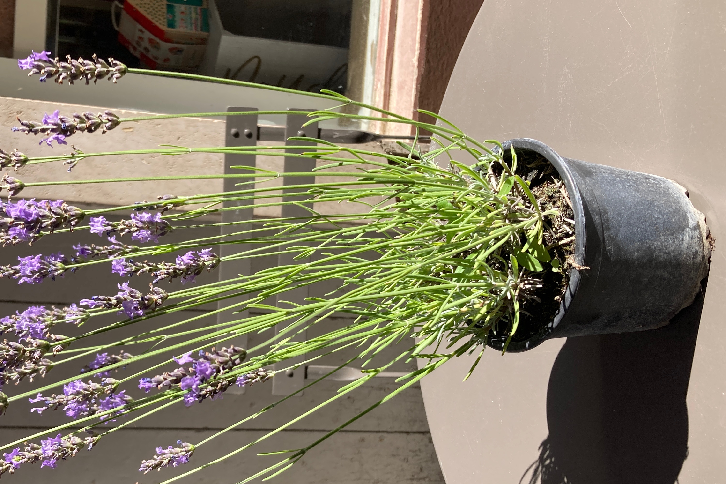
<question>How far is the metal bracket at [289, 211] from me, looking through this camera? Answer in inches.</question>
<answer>About 41.0 inches from the camera.</answer>
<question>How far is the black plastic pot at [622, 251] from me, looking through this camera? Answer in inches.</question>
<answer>About 23.6 inches from the camera.</answer>
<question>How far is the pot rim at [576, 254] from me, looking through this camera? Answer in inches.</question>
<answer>About 23.0 inches from the camera.</answer>
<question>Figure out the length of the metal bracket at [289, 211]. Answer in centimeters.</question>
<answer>Looks like 32.7 centimeters.</answer>
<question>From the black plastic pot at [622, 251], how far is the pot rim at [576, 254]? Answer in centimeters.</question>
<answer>It's about 3.9 centimeters.</answer>
